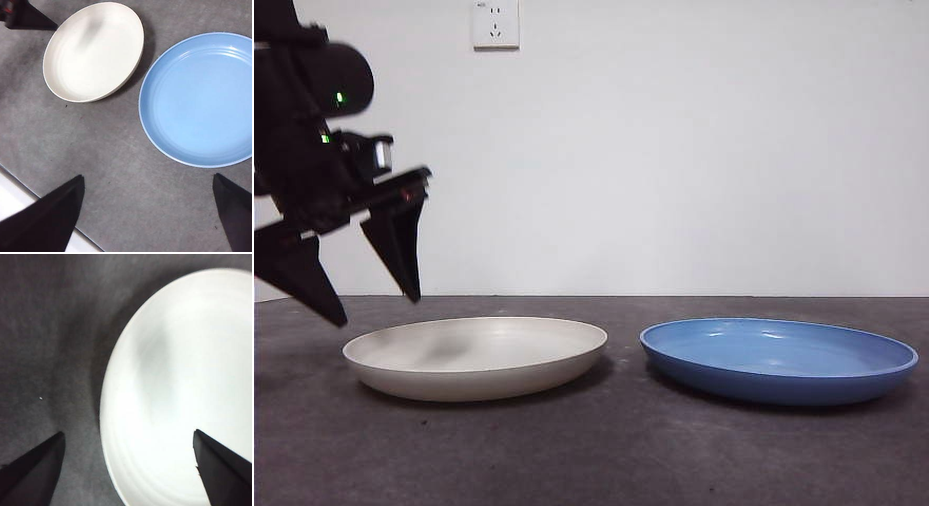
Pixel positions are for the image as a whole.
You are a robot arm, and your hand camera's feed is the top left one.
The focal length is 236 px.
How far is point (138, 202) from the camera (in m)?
0.336
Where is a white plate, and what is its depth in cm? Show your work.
Position in the image: (94, 50)
Edge pixels: (53, 93), (134, 12)
Size in pixels = √((134 - 53)² + (93 - 12)²) = 115 px
True size ≈ 20.0 cm
Distance from the camera = focal length × true size / size in pixels = 236 × 20.0 / 115 = 41.0 cm
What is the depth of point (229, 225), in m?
0.103
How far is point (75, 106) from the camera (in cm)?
42.7
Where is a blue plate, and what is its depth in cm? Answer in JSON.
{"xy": [213, 98], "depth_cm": 34.5}
